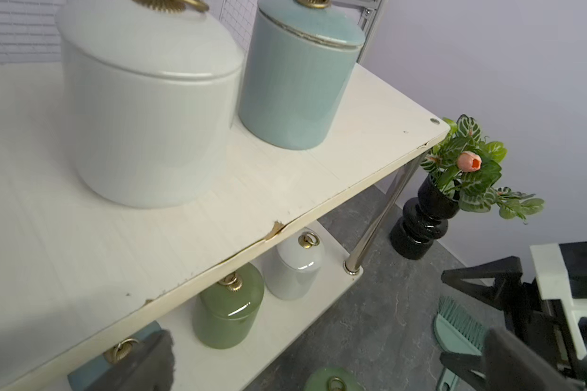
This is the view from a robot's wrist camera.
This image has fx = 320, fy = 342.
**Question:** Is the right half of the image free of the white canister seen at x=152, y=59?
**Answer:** Yes.

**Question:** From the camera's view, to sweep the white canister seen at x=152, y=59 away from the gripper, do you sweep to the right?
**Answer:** No.

